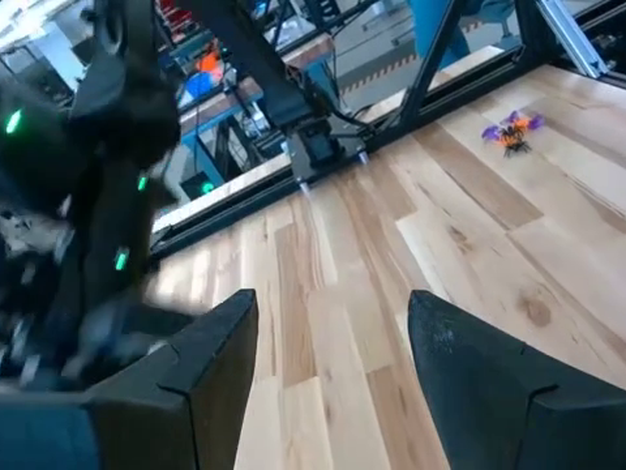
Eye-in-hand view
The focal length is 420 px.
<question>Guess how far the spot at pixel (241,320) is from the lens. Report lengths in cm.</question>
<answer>8.4 centimeters</answer>
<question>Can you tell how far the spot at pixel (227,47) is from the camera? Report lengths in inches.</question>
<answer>21.2 inches</answer>
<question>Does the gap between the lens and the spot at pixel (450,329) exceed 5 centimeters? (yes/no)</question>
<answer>yes</answer>
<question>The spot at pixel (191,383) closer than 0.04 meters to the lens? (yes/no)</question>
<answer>no</answer>
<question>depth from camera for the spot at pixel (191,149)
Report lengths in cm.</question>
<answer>171.4 centimeters</answer>
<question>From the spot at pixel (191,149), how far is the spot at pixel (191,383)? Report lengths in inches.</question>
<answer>69.3 inches</answer>
